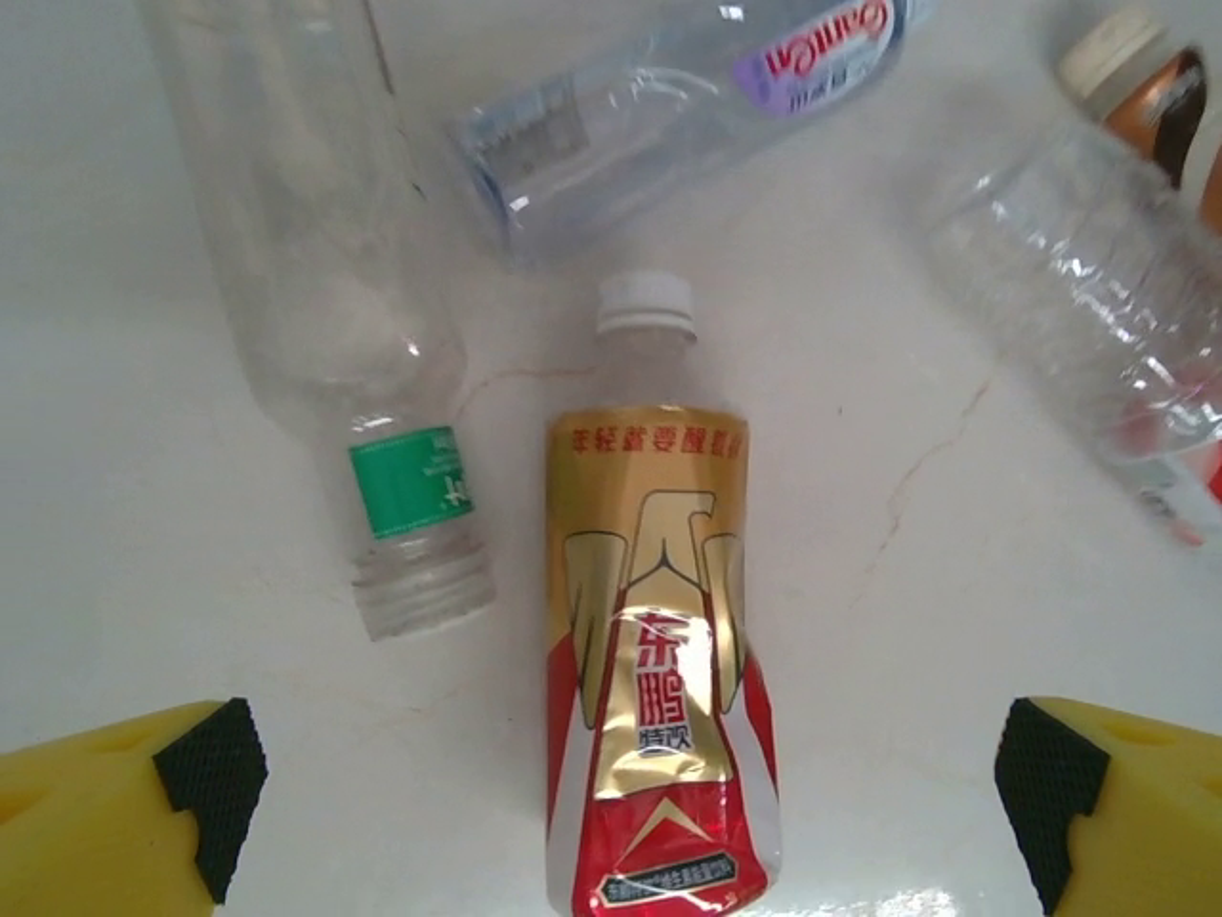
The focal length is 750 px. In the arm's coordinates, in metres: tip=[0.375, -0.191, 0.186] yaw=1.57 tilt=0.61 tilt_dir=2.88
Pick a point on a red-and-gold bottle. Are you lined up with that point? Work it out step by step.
Red-and-gold bottle: at (653, 633)
Spot straight below the gripper: (552, 645)
Gap right in the picture ≈ 0.026 m
Gap up in the picture ≈ 0.003 m
Picture right, in the arm's axes = (cos(yaw), sin(yaw)) = (cos(1.57), sin(1.57)) = (0.001, 1.000)
Picture up, in the arm's axes = (-sin(yaw), cos(yaw)) = (-1.000, 0.001)
Move = gap right × picture right + gap up × picture up = 0.026 × (0.001, 1.000) + 0.003 × (-1.000, 0.001) = (-0.003, 0.026) m
Target = tip + move = (0.375, -0.191) + (-0.003, 0.026) = (0.372, -0.165) m
Length of the move = √((-0.003)² + 0.026²) = 0.026 m
Lined up (within 0.02 m)? 0.026 ≥ 0.02, so no
